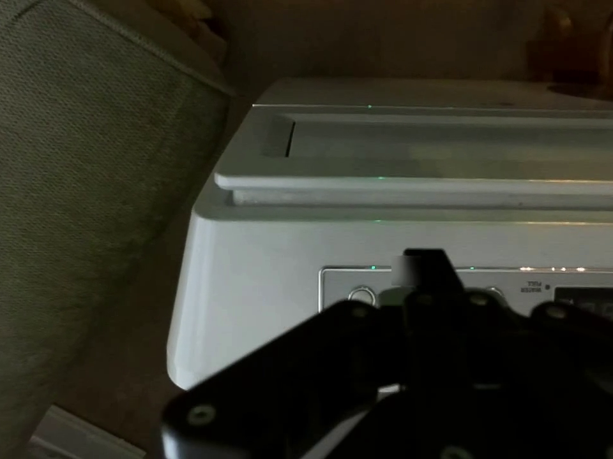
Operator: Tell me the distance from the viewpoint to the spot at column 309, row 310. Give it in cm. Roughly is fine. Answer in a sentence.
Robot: The distance between the lens and the spot at column 309, row 310 is 26 cm.
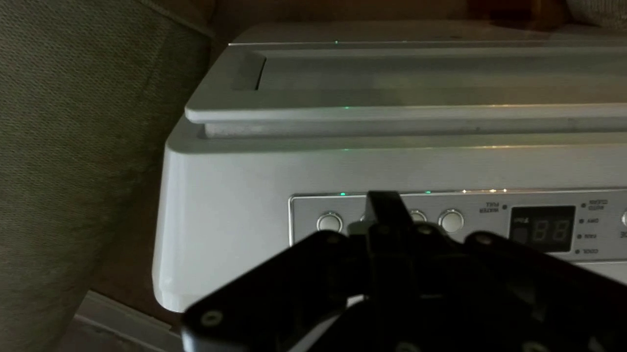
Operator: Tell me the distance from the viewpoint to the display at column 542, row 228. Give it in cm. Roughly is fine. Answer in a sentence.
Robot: The distance between the lens and the display at column 542, row 228 is 22 cm.
